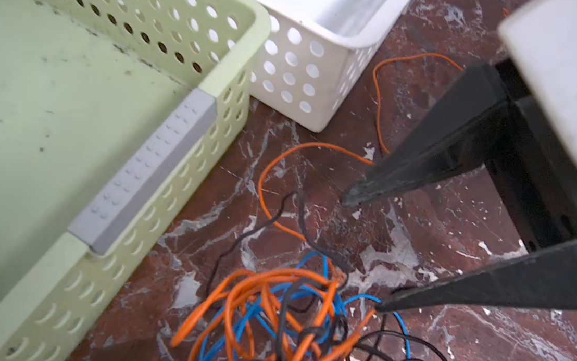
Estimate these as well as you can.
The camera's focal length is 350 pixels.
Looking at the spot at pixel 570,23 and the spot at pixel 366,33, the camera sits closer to the spot at pixel 570,23.
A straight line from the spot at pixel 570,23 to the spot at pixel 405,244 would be 183 millimetres long.
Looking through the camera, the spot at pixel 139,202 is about 142 millimetres away.
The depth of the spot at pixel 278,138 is 260 millimetres.
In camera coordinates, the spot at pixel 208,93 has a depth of 164 millimetres.
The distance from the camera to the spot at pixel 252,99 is 275 millimetres.
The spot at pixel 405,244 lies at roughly 232 millimetres from the camera.
